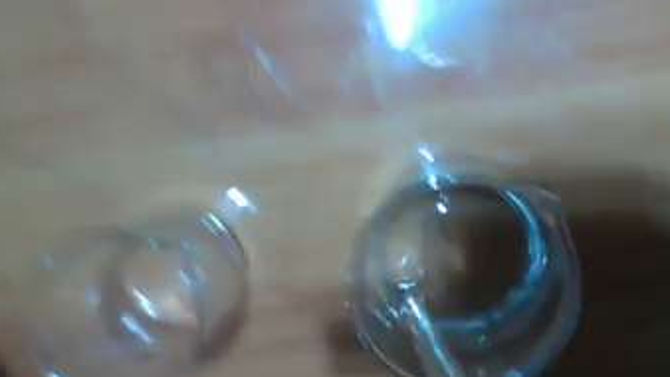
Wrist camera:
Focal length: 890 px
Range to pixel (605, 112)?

Around 400 mm

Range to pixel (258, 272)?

Around 426 mm

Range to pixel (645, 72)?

Around 396 mm

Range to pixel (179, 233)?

Around 428 mm

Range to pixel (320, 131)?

Around 414 mm

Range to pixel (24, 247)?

Around 437 mm

